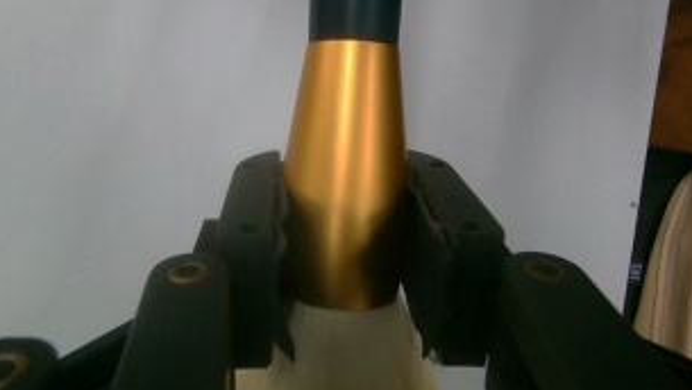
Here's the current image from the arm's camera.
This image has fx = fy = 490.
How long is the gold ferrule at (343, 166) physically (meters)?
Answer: 0.041 m
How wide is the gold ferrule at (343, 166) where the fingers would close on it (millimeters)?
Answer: 19 mm
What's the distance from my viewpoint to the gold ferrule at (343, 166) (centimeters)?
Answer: 7.4 cm
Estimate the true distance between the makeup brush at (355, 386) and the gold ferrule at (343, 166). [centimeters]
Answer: 3.3 cm
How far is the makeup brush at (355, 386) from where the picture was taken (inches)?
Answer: 2.9 in
